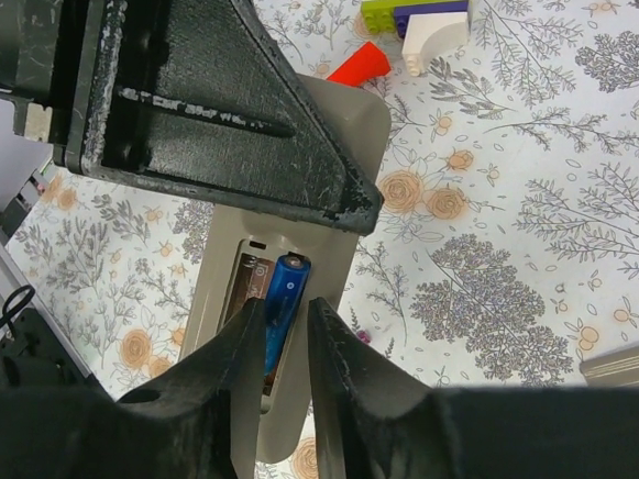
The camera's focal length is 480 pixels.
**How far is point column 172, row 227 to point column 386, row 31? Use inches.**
11.4 in

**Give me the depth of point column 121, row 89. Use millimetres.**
121 mm

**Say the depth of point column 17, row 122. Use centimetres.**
11.6 cm

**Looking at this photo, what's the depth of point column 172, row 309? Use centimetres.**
46.9 cm

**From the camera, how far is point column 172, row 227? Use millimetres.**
495 mm

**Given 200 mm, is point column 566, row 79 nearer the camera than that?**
no

